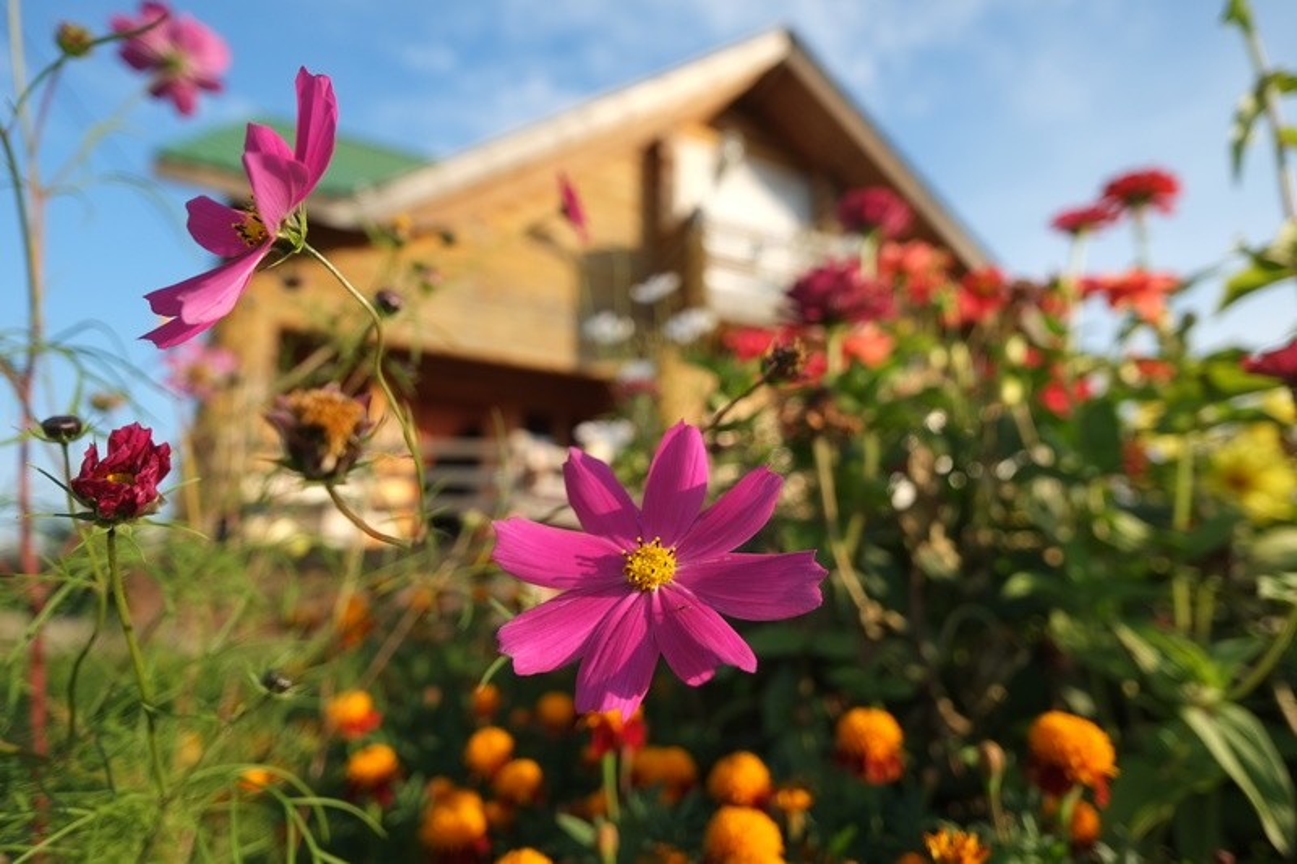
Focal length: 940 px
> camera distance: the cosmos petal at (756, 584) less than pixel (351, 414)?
Yes
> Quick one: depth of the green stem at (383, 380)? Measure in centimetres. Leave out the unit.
22.9
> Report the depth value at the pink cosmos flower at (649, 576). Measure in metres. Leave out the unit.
0.236
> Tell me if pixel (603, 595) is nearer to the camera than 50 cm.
Yes
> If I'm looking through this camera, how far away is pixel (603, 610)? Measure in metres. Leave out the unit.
0.237
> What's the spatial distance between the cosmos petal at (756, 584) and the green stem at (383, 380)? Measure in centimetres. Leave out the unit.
10.3
